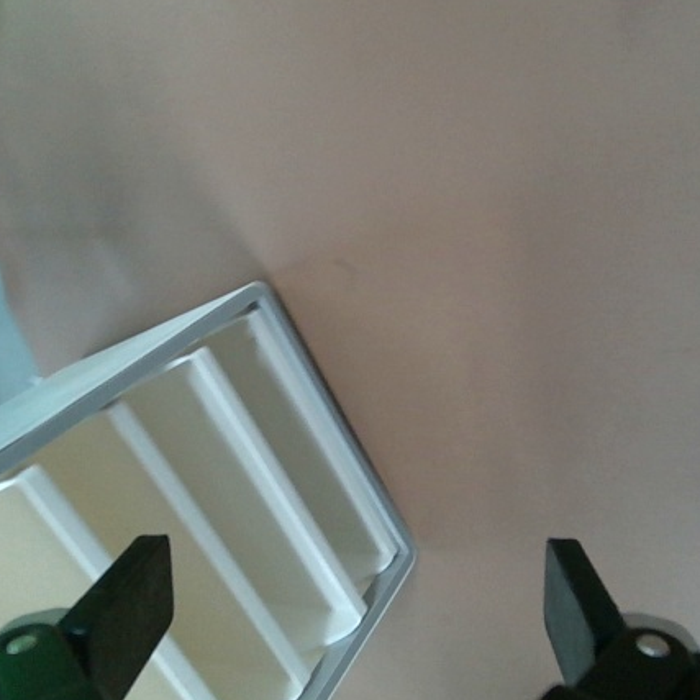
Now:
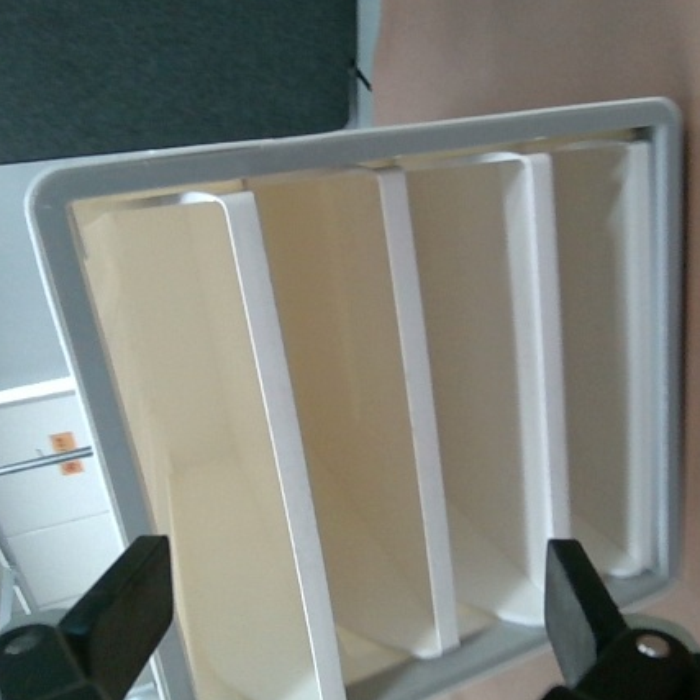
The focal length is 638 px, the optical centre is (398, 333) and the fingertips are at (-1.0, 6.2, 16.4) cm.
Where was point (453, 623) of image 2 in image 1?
[302, 668]
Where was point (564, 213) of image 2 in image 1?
[230, 371]
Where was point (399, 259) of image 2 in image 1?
[147, 455]
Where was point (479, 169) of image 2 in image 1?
[166, 375]
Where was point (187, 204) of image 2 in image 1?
out of view
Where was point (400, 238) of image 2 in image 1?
[142, 442]
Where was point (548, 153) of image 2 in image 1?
[204, 345]
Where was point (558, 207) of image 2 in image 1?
[224, 369]
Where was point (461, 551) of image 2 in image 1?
[285, 623]
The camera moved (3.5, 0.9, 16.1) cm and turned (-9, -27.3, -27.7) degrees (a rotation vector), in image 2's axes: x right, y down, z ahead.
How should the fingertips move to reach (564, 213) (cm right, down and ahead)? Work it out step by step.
Match in image 1: (230, 371)
Lens distortion: small
With the camera's turn undone = (230, 371) rotated by (9, 27.3, 27.7) degrees = (555, 264)
Disparity in y = 264 - 213 = 51 px
Pixels from centre = 264 - 333 = -69 px
Depth = (focal length × move down - pixels from centre × move ahead) / disparity = (638 × 0.9 - (-69) × 16.1) / 51 = (574.2 - (-1110.9)) / 51 = 1685.1 / 51 = 33.0 cm
Right of the camera = (x - centre x) × depth / focal length = (564 - 398) × 33.0 / 638 = 8.6 cm
Down from the camera = (y - centre y) × depth / focal length = (213 - 333) × 33.0 / 638 = -6.2 cm
Offset = (right, down, depth) - fingertips = (8.6, -6.2, 33.0) - (-1.0, 6.2, 16.4) = (9.6, -12.4, 16.6) cm
Between the fingers? no
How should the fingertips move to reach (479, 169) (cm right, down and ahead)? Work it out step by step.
Match in image 1: (166, 375)
Lens distortion: small
With the camera's turn undone = (166, 375) rotated by (9, 27.3, 27.7) degrees = (499, 240)
Disparity in y = 240 - 169 = 71 px
Pixels from centre = 240 - 333 = -93 px
Depth = (focal length × move down - pixels from centre × move ahead) / disparity = (638 × 0.9 - (-93) × 16.1) / 71 = (574.2 - (-1497.3)) / 71 = 2071.5 / 71 = 29.2 cm
Right of the camera = (x - centre x) × depth / focal length = (479 - 398) × 29.2 / 638 = 3.7 cm
Down from the camera = (y - centre y) × depth / focal length = (169 - 333) × 29.2 / 638 = -7.5 cm
Offset = (right, down, depth) - fingertips = (3.7, -7.5, 29.2) - (-1.0, 6.2, 16.4) = (4.7, -13.7, 12.8) cm
Between the fingers? no
